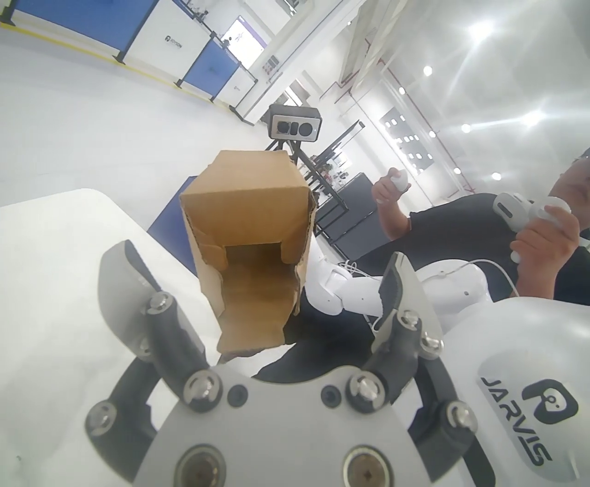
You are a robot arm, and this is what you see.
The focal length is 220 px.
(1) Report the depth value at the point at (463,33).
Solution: Depth: 3.370 m.
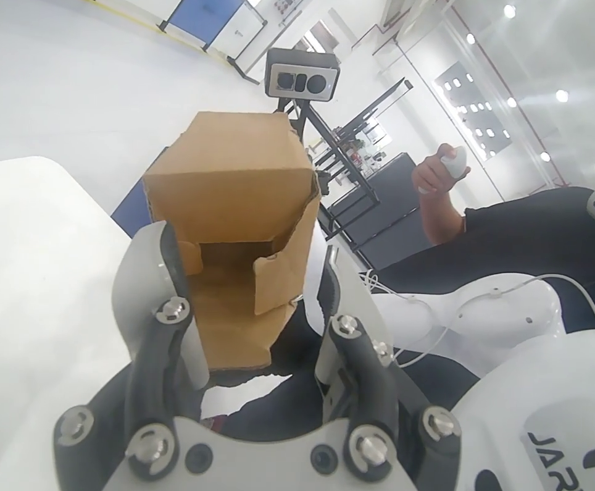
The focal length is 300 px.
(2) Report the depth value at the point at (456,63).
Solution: Depth: 6.095 m.
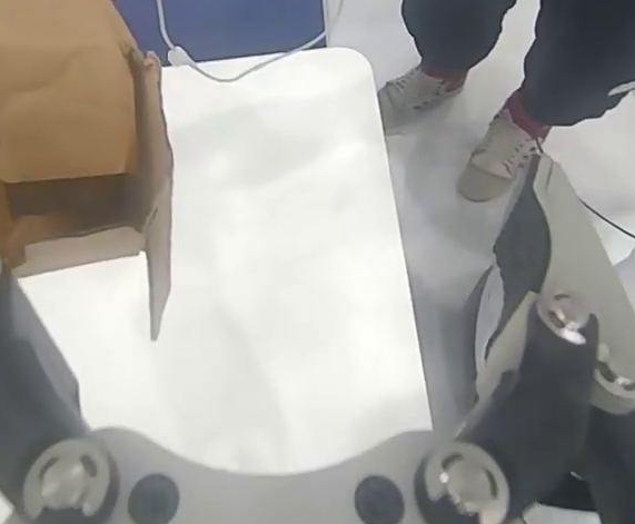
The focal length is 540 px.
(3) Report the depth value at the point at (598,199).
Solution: Depth: 1.352 m.
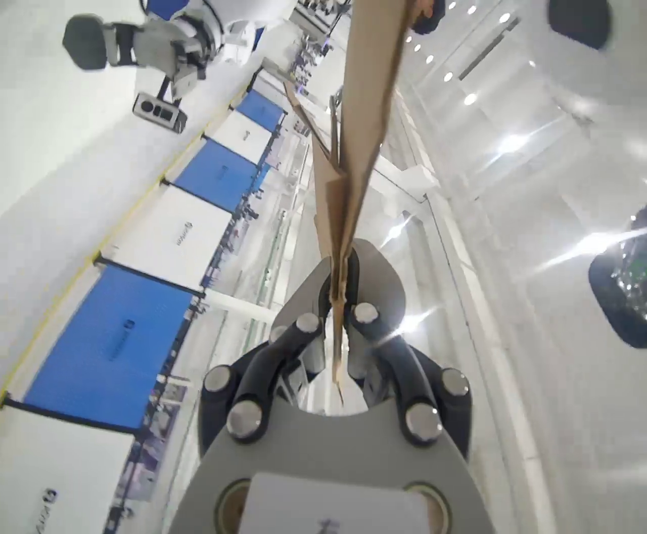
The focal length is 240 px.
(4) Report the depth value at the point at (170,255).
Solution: Depth: 3.094 m.
